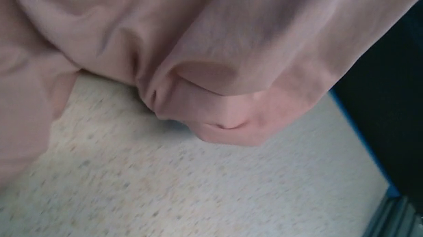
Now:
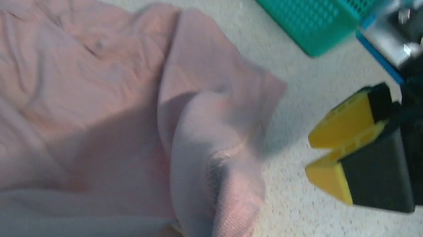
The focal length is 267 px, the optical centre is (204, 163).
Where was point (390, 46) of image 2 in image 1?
moved
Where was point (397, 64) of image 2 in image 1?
moved
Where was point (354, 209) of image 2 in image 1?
[302, 203]
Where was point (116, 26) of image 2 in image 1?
out of view
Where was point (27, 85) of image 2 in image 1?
out of view
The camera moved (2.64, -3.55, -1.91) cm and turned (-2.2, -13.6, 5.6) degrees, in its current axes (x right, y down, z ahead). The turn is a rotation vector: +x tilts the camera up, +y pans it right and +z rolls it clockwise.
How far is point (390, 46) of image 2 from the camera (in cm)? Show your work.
Match in image 1: it moved, so can't triangulate
Depth ≈ 16.5 cm
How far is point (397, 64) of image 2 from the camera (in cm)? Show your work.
Match in image 1: it moved, so can't triangulate
Depth ≈ 16.9 cm
